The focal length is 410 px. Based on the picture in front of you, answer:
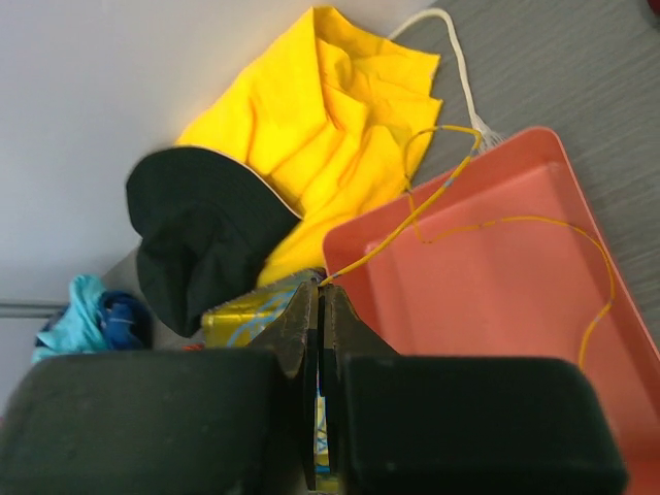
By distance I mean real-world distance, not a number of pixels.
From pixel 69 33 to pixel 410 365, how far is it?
0.39 meters

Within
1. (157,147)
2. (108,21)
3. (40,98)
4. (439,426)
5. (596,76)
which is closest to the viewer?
(439,426)

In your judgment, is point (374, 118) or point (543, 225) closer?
point (543, 225)

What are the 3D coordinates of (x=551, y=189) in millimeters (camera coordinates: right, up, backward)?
(153, 40, -280)

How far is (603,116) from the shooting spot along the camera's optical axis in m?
0.27

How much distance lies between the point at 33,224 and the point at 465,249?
0.55 m

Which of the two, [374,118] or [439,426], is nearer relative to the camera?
[439,426]

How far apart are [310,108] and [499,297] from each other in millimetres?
211

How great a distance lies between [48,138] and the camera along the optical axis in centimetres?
40.6

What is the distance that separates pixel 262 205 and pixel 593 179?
268 millimetres

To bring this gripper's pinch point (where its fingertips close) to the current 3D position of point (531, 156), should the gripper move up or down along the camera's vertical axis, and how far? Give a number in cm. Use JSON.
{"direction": "up", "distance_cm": 7.8}

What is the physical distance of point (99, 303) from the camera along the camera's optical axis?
1.950ft

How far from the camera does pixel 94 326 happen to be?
58.1cm

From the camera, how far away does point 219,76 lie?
1.266 feet

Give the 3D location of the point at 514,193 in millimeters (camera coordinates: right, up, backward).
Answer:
(134, 39, -294)

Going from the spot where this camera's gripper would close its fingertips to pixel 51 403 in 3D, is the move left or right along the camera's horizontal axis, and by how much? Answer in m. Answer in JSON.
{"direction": "left", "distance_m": 0.020}

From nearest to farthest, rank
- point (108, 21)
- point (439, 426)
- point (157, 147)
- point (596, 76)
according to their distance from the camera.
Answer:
point (439, 426) → point (596, 76) → point (108, 21) → point (157, 147)

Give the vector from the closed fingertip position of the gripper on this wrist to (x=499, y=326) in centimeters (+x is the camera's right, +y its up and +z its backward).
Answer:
(12.3, -3.9, -13.9)

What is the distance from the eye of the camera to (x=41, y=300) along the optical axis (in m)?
0.77

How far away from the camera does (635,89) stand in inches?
10.13

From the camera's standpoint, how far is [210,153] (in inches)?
15.90

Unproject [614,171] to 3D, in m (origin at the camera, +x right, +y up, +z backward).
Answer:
(0.183, 0.049, -0.259)

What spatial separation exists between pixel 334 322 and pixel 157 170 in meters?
0.40

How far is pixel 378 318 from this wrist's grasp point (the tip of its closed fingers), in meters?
0.21

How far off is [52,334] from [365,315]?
52.8 cm

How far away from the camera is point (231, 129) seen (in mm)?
386
